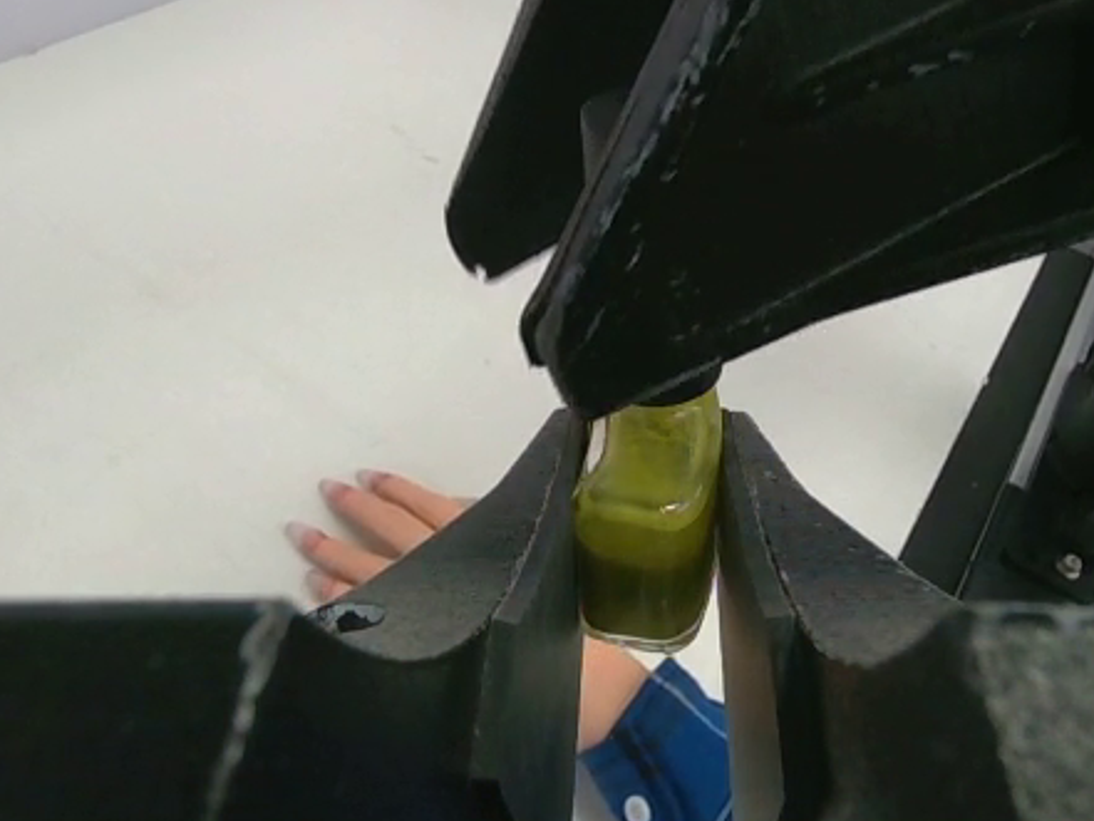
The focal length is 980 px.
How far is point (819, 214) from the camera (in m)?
0.101
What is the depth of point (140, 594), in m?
0.441
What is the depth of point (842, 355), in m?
0.644
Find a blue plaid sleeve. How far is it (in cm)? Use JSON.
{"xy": [663, 775], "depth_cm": 37.9}
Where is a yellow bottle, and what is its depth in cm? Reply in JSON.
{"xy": [646, 499], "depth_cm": 11.1}
